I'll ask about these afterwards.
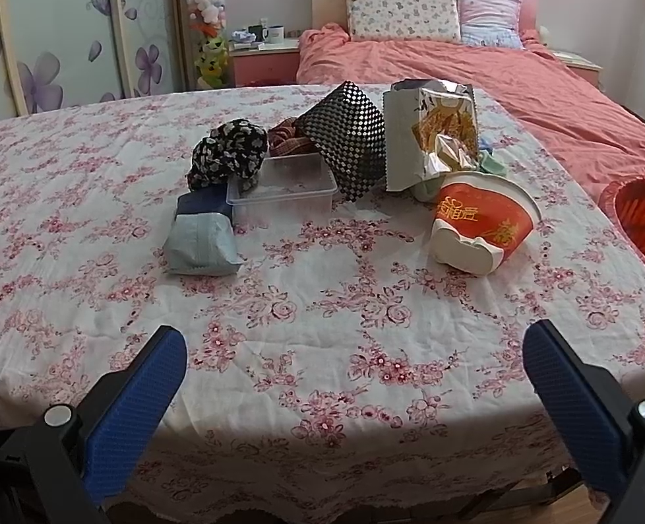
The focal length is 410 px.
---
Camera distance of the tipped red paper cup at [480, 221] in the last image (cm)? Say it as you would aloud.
twenty-nine centimetres

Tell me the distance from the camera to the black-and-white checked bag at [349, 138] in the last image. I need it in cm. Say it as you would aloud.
thirty-seven centimetres

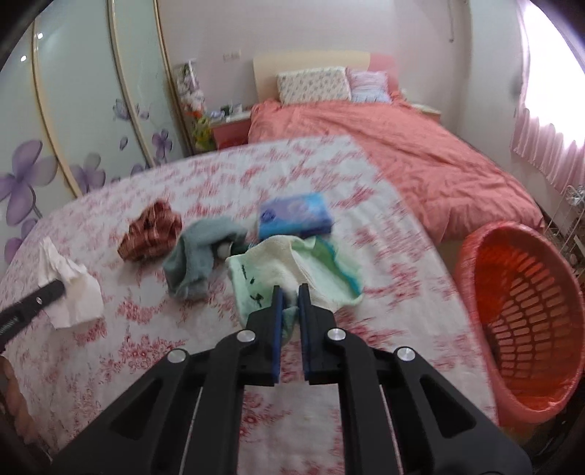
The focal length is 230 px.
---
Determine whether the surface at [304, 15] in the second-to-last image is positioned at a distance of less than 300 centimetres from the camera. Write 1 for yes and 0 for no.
1

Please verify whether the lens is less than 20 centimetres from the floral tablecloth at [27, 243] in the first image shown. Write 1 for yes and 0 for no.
0

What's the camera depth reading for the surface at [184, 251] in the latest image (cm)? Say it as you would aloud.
eighteen centimetres

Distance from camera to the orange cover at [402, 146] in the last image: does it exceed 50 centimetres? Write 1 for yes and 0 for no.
1

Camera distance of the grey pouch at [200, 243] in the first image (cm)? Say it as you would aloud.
thirty centimetres

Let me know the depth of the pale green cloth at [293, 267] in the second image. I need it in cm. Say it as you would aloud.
fourteen centimetres

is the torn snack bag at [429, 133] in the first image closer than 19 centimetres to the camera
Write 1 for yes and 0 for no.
0

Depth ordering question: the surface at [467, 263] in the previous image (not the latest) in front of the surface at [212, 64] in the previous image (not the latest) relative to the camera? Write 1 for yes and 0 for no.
1

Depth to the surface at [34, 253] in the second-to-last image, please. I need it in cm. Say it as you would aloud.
thirty-two centimetres

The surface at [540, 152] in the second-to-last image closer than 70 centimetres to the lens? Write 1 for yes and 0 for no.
1

